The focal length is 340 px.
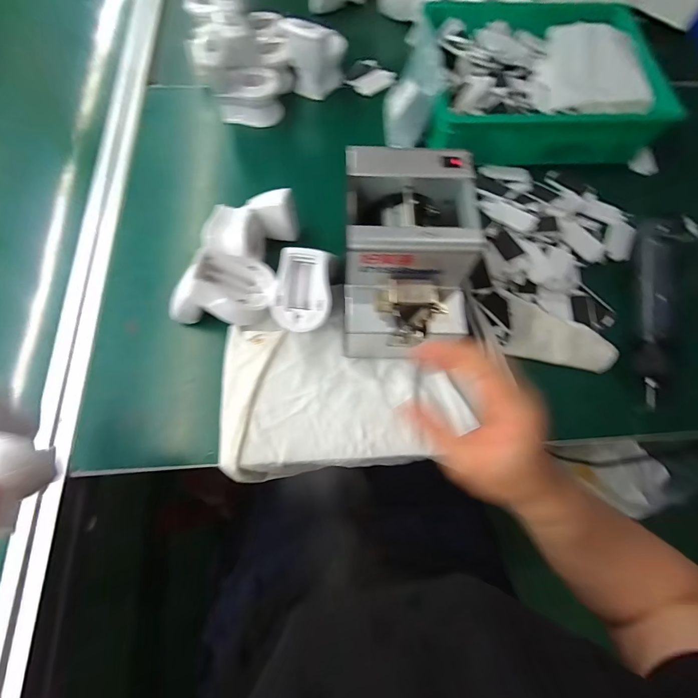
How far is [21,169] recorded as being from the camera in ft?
5.372

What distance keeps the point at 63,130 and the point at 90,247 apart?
1758 mm

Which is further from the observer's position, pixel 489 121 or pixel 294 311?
pixel 489 121

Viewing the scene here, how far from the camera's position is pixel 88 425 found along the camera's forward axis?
0.385 metres

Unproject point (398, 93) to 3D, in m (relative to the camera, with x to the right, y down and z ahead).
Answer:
(0.073, -0.373, 0.504)

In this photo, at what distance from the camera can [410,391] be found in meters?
0.408

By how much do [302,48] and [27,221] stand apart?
1861 millimetres

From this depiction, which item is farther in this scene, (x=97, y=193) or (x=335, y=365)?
(x=97, y=193)

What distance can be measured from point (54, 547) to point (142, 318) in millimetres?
259

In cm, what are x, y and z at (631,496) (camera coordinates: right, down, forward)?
(57.8, 30.2, 70.5)

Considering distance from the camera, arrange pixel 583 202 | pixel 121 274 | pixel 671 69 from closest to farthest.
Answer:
pixel 121 274, pixel 583 202, pixel 671 69

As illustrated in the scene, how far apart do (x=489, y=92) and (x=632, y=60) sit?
0.198m

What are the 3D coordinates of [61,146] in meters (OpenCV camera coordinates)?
(-1.377, -0.970, 1.648)

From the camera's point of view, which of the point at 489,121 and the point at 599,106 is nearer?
the point at 489,121

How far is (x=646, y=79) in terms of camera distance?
19.08 inches

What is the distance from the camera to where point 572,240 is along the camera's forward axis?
18.71 inches

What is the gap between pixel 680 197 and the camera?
57.7 cm

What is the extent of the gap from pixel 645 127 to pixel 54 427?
816 millimetres

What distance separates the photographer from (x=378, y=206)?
36.8cm

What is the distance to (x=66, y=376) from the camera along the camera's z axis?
405 mm

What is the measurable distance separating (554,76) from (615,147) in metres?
0.164

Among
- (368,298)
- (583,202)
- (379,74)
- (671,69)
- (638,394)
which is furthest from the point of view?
(671,69)

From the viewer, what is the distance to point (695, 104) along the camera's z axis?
0.531 m
